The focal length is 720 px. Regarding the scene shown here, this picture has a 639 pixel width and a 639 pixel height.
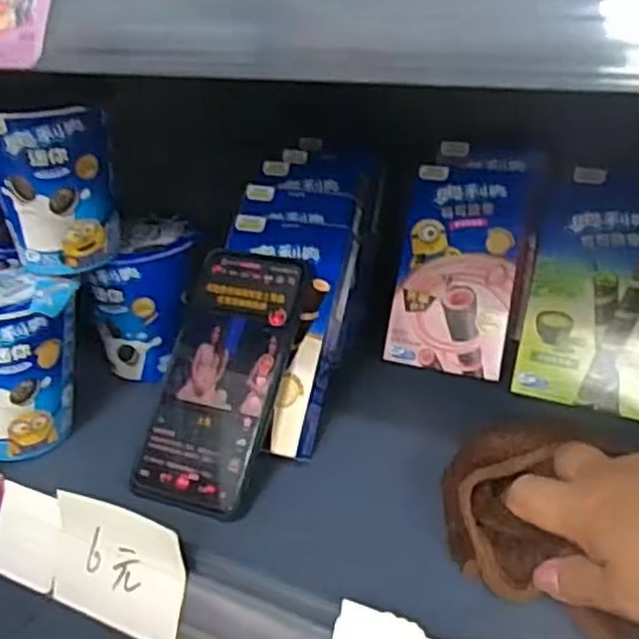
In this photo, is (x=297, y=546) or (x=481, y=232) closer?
(x=297, y=546)

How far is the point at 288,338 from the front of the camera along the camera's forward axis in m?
0.447

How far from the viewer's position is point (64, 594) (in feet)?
1.395

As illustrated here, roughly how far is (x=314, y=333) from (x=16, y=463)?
0.205 meters

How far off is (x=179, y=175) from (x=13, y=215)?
14.5cm

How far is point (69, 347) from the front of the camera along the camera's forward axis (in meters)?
0.468

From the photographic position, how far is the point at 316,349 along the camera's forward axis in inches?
17.94

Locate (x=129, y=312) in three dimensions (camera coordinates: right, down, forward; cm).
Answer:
(-13.8, -0.6, 52.3)

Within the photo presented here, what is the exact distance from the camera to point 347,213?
1.677 feet

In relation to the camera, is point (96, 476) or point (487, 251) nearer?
point (96, 476)

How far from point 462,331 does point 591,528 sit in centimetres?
21.0

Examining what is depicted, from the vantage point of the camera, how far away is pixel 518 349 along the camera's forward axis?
1.629 ft

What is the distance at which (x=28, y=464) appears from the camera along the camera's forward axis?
0.463 m

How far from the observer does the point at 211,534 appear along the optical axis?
0.411 m

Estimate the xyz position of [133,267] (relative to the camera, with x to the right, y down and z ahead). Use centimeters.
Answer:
(-13.1, -3.7, 50.4)

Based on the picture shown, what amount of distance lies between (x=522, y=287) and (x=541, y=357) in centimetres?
5.2

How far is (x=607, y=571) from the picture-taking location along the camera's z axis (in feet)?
1.047

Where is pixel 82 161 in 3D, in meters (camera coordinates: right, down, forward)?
(-0.147, -0.098, 0.439)

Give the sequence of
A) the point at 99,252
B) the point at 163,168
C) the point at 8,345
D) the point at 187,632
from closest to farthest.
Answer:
the point at 187,632 < the point at 8,345 < the point at 99,252 < the point at 163,168

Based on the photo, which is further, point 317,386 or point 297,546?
point 317,386

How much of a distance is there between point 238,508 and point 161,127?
11.43 inches

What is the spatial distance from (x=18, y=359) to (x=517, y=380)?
1.053ft

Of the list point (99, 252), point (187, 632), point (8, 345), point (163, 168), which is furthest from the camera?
point (163, 168)
